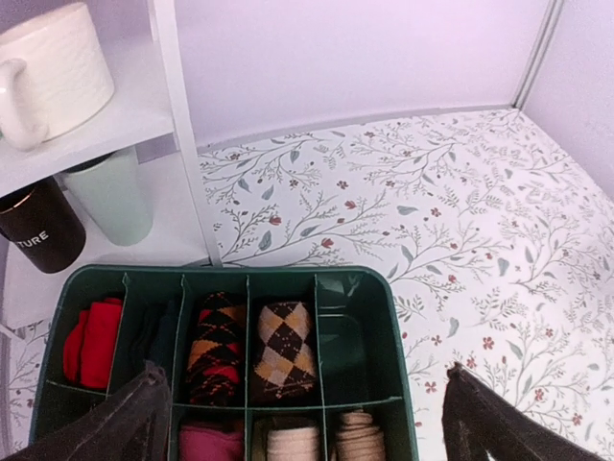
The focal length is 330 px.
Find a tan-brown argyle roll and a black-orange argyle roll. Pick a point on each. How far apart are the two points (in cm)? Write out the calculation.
Tan-brown argyle roll: at (285, 346), depth ≈ 25.7 cm
Black-orange argyle roll: at (213, 346), depth ≈ 25.2 cm
Offset in the image plane ≈ 6.0 cm
Depth offset = 25.7 - 25.2 = 0.5 cm
Total distance = sqrt(offset in the image plane^2 + depth offset^2) = sqrt(6.0^2 + 0.5^2) = 6.0 cm
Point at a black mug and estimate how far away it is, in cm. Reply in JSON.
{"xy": [38, 227], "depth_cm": 26.2}
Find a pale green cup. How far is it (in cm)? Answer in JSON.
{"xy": [113, 197], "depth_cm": 28.2}
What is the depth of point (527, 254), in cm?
40.5
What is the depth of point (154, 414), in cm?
8.2
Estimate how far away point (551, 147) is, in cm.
60.3
